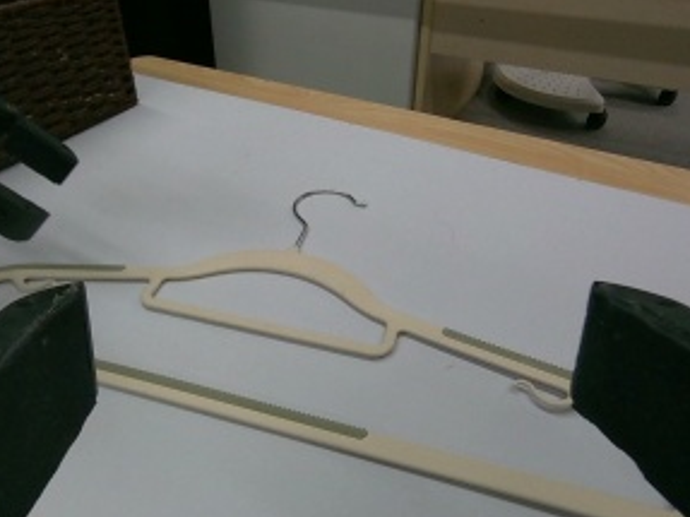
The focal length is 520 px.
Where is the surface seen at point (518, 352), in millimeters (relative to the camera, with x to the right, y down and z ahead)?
(89, 49, 283)

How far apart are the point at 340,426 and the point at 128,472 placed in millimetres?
98

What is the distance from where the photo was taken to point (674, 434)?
0.078m

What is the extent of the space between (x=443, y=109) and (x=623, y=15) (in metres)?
0.602

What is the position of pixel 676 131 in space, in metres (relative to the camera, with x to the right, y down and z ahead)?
(1.059, -0.410, 1.815)

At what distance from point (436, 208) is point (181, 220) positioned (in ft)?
0.609

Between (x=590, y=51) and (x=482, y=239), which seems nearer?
(x=482, y=239)

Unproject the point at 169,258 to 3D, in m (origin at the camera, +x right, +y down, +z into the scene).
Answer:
(-0.118, 0.000, 0.340)

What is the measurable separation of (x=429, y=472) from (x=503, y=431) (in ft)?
0.139

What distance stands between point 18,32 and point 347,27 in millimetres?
1270

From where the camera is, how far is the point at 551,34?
1365mm

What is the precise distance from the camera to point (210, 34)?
139.6cm

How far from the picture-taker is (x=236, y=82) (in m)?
0.625

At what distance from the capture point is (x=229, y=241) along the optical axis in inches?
13.95

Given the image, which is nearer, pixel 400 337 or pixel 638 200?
pixel 400 337

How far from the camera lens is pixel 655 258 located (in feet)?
1.129

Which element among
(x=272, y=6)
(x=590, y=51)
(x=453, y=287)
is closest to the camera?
(x=453, y=287)

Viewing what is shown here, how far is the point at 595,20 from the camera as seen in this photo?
1302 mm

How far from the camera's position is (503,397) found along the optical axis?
261 mm

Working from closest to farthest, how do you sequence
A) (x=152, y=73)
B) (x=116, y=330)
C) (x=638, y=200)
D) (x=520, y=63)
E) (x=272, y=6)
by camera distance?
(x=116, y=330), (x=638, y=200), (x=152, y=73), (x=520, y=63), (x=272, y=6)

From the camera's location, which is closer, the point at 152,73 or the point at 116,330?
the point at 116,330

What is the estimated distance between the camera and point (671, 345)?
7.7 cm

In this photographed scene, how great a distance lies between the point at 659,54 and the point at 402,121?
1027 mm
